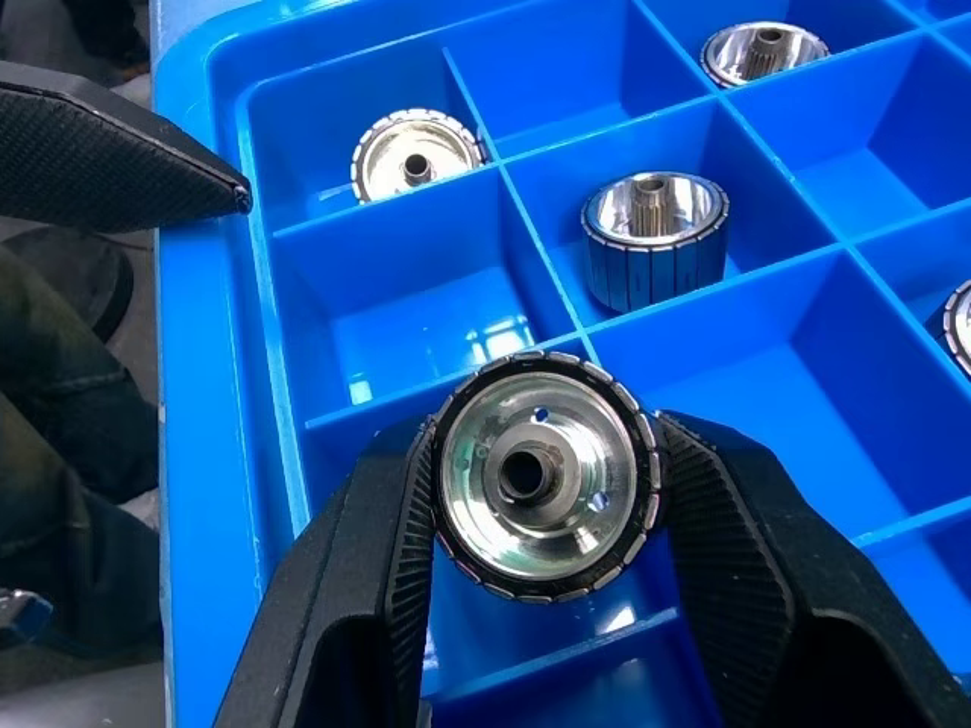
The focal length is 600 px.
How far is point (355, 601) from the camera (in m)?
0.061
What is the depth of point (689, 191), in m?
0.142
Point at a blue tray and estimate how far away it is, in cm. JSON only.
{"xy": [325, 317], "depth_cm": 16.0}
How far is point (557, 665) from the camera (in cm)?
10.1
